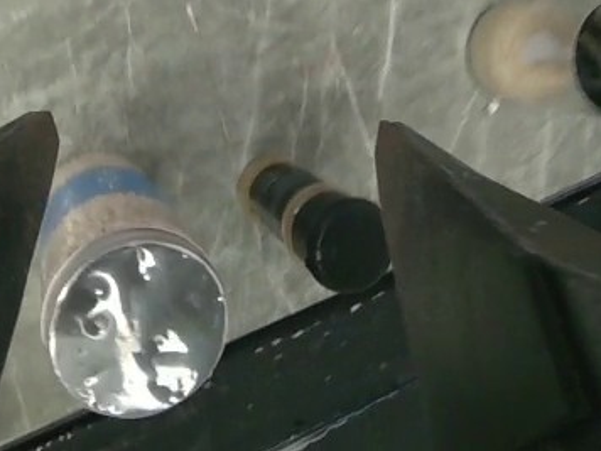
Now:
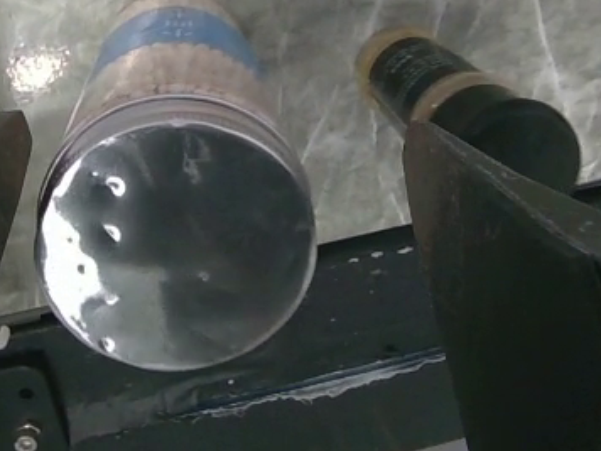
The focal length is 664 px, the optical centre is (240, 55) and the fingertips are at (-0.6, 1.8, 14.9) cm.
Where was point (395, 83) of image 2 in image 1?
[268, 199]
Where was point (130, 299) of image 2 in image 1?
[113, 369]
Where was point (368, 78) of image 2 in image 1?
[249, 198]
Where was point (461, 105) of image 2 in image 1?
[312, 208]
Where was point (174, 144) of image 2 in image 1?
[131, 257]
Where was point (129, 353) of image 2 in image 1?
[115, 407]
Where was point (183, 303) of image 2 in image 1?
[148, 364]
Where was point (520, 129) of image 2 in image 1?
[350, 221]
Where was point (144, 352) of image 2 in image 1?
[124, 404]
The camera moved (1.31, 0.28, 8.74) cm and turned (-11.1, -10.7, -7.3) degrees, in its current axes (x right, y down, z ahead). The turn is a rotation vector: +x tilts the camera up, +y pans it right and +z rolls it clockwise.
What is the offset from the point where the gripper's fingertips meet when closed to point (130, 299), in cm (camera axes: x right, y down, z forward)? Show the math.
Same point in image 1: (113, 369)
Lens distortion: small
With the camera's turn undone = (113, 369) rotated by (11.1, 10.7, 7.3) degrees = (215, 209)
Disparity in y = 209 − 299 = -90 px
Pixels from centre = 209 − 55 = 154 px
Depth = (focal length × move down − pixels from centre × move ahead) / disparity = (664 × 0.28 − 154 × 8.74) / (-90) = (185.92 − 1345.96) / (-90) = -1160.04 / (-90) = 12.9 cm
Right of the camera = (x − centre x) × depth / focal length = (130 − 240) × 12.9 / 664 = -2.1 cm
Down from the camera = (y − centre y) × depth / focal length = (299 − 55) × 12.9 / 664 = 4.7 cm
From the fingertips = (right, down, depth) − fingertips = (-2.1, 4.7, 12.9) − (-0.6, 1.8, 14.9) = (-1.5, 2.9, -2.0) cm
Would the fingertips close on that exact spot? maybe
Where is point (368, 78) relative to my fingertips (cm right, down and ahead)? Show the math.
Same point in image 1: (249, 198)
Lens distortion: small
With the camera's turn undone = (249, 198) rotated by (11.1, 10.7, 7.3) degrees = (363, 76)
Disparity in x = 363 − 368 = -5 px, too small to triangulate
Depth ≈ 27.1 cm
Right of the camera = (x − centre x) × depth / focal length = (368 − 240) × 27.1 / 664 = 5.2 cm
Down from the camera = (y − centre y) × depth / focal length = (78 − 55) × 27.1 / 664 = 0.9 cm
From the fingertips = (right, down, depth) − fingertips = (5.2, 0.9, 27.1) − (-0.6, 1.8, 14.9) = (5.8, -0.9, 12.2) cm
Would the fingertips close on that exact spot? no
